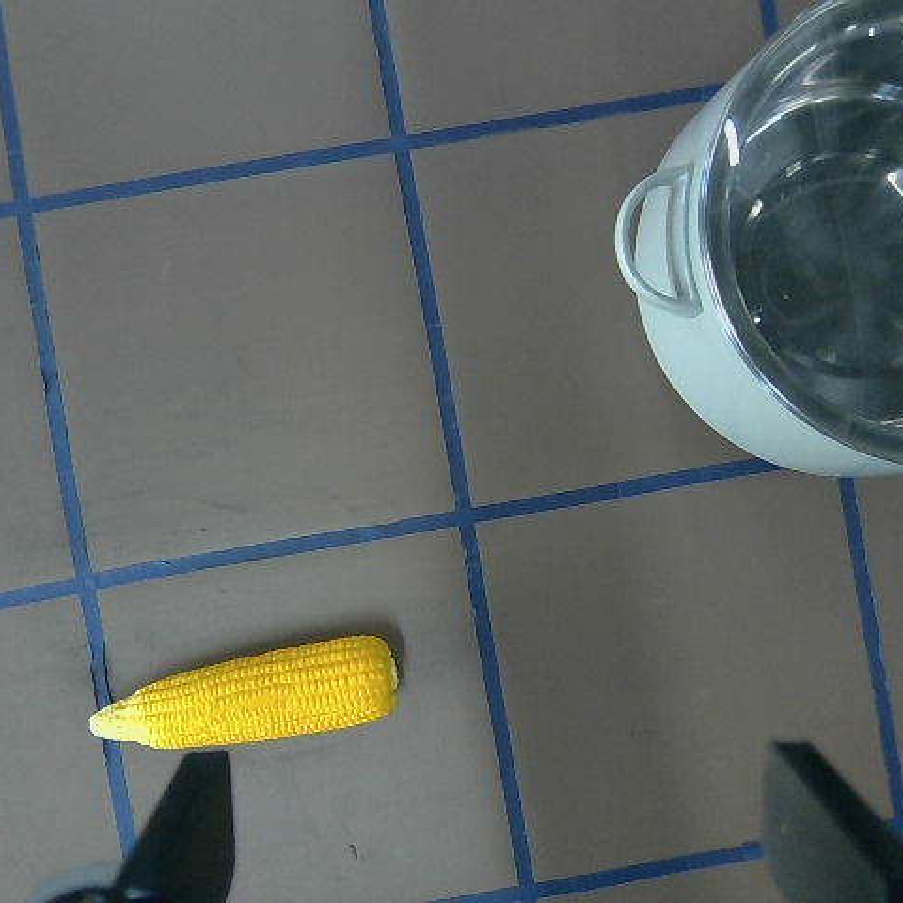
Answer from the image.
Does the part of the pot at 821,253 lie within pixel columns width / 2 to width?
yes
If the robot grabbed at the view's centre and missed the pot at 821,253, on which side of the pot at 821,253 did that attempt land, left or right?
left
